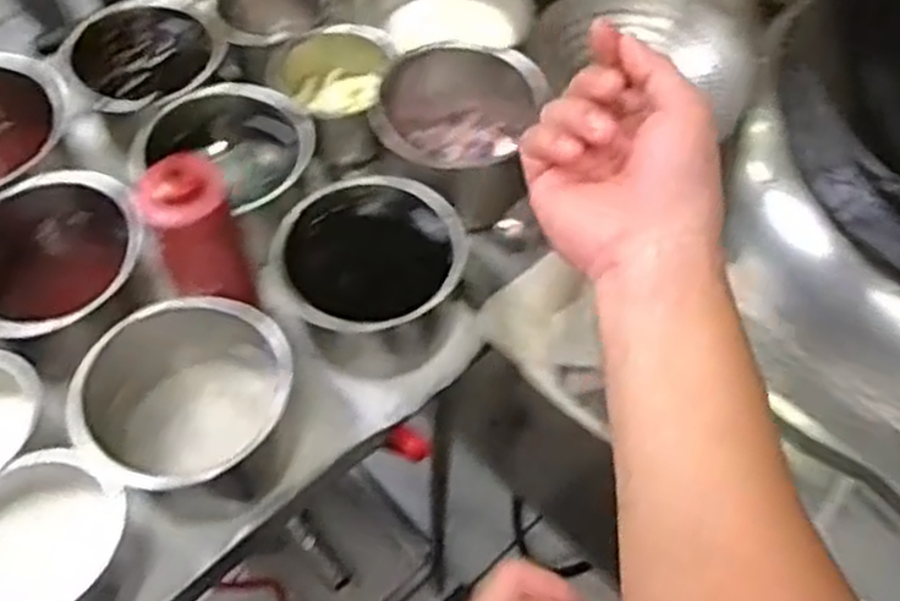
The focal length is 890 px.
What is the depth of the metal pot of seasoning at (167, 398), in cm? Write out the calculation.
Edges: (66, 398), (291, 398)
Actual size ≈ 17.5 cm
Size in pixels = 291 − 66 = 225 px
Depth = focal length × actual size ÷ size in pixels = 890 × 17.5 ÷ 225 = 69.2 cm
